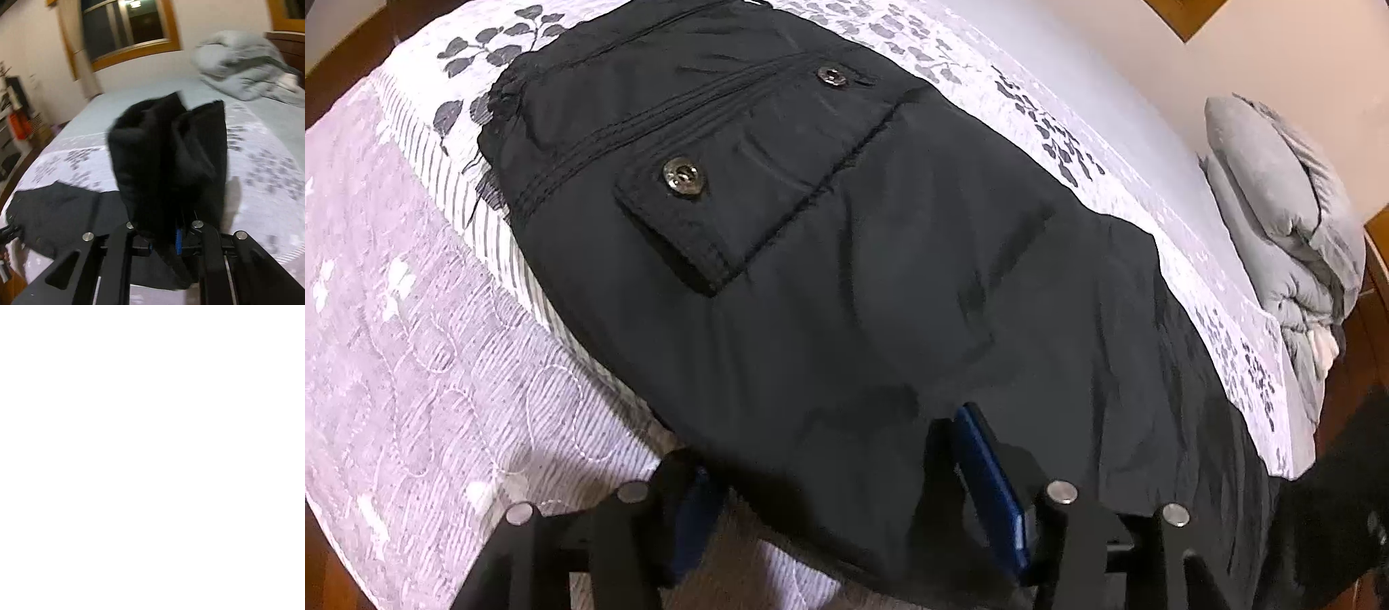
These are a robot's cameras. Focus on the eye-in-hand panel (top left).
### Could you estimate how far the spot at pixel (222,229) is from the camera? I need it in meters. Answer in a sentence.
The spot at pixel (222,229) has a depth from the camera of 0.222 meters.

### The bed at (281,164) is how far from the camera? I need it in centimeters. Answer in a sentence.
The bed at (281,164) has a depth from the camera of 27.7 centimeters.

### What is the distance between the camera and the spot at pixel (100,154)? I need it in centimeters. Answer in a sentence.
The estimated depth of the spot at pixel (100,154) from the camera is 55.8 centimeters.

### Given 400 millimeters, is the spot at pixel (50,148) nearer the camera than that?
No

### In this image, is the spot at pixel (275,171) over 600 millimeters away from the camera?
No

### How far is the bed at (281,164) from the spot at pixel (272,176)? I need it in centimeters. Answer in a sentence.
The bed at (281,164) and the spot at pixel (272,176) are 6.2 centimeters apart.

